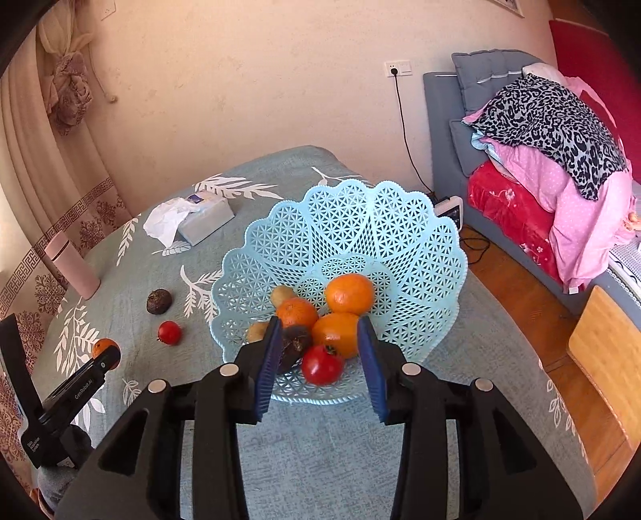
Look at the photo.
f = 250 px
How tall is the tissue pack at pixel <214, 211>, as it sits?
1.9 inches

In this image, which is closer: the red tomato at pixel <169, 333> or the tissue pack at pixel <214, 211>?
the red tomato

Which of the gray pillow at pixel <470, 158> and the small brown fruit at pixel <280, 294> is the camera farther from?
the gray pillow

